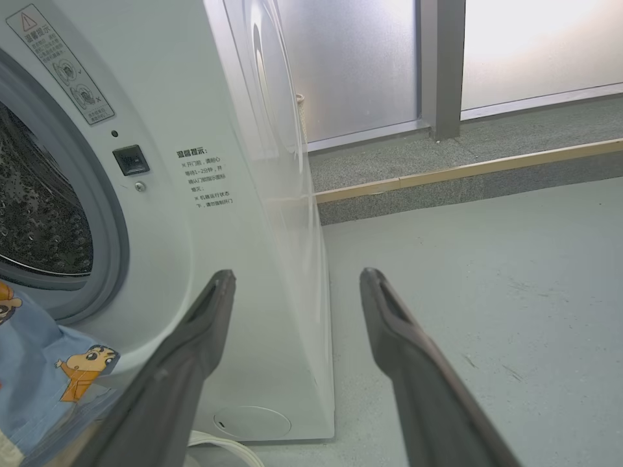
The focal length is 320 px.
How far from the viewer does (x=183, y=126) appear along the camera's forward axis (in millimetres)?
212

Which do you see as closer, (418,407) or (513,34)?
(418,407)

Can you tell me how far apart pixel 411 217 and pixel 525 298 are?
393mm

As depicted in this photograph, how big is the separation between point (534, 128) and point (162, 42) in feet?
3.878

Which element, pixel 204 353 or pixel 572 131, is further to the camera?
pixel 572 131

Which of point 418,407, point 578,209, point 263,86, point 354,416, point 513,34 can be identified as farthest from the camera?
point 513,34

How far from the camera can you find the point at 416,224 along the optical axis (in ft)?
3.122

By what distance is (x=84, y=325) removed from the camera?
0.363 m

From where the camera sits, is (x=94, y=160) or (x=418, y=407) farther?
(x=94, y=160)

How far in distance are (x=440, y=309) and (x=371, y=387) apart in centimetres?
23.6

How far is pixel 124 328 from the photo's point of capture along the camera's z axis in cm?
36.2

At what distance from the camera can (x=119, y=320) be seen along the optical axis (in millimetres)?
354

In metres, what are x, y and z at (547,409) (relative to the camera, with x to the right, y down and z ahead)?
(0.357, 0.267, 0.484)

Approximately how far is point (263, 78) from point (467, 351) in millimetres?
571

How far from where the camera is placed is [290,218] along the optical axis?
13.76 inches

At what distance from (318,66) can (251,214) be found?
0.987 metres

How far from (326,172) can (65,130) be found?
0.877 metres

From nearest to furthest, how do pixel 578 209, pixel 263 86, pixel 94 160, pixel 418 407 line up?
pixel 418 407
pixel 94 160
pixel 263 86
pixel 578 209

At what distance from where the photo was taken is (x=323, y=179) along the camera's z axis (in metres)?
1.024

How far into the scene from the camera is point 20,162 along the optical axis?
0.566 m

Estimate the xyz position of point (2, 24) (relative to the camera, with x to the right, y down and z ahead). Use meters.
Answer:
(-0.205, -0.139, 0.189)

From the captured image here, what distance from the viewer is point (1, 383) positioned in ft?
0.679

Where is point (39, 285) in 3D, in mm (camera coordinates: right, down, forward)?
(-354, 68, 389)
